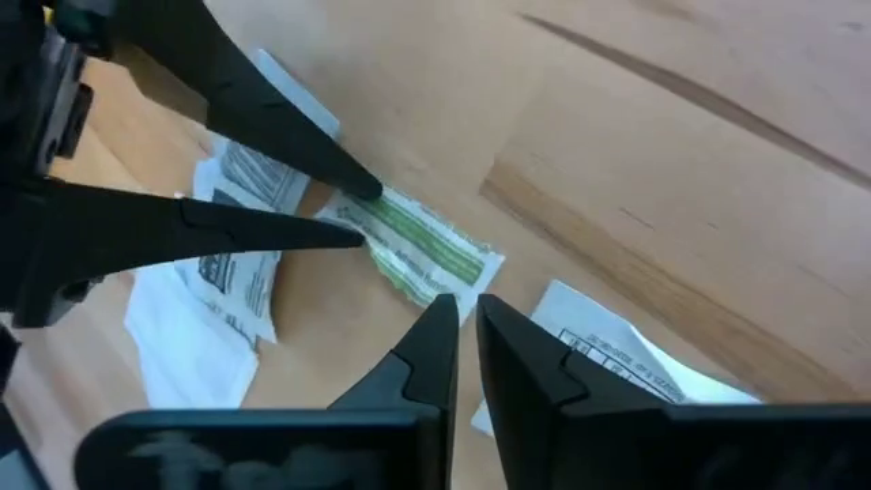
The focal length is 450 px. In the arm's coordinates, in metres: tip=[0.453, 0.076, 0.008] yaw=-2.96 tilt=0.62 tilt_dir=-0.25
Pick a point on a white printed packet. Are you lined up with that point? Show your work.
White printed packet: pixel (433, 263)
Where the gripper would land, going straight down: (499, 309)
Offset right in the picture ≈ -0.021 m
Offset up in the picture ≈ 0.010 m
Picture right, in the arm's axes = (cos(yaw), sin(yaw)) = (cos(-2.96), sin(-2.96)) = (-0.984, -0.181)
Picture up, in the arm's axes = (-sin(yaw), cos(yaw)) = (0.181, -0.984)
Move = offset right * picture right + offset up * picture up = -0.021 * (-0.984, -0.181) + 0.010 * (0.181, -0.984) = (0.022, -0.006) m
Goal = tip + move = (0.453, 0.076) + (0.022, -0.006) = (0.475, 0.070) m
Length of the move = sqrt(0.022^2 + (-0.006)^2) = 0.023 m
Lined up (within 0.02 m)? 0.023 >= 0.02, so no
